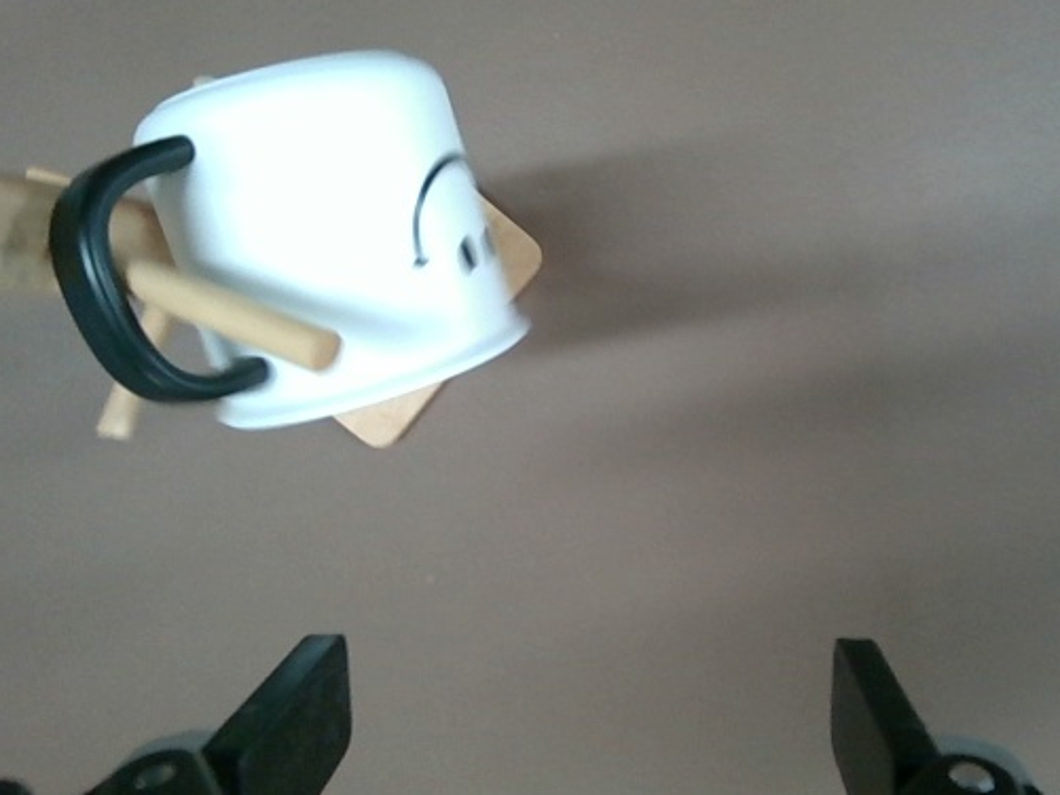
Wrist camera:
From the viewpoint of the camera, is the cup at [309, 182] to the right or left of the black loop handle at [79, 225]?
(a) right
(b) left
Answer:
a
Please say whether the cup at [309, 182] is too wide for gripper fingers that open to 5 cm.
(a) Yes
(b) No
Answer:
a
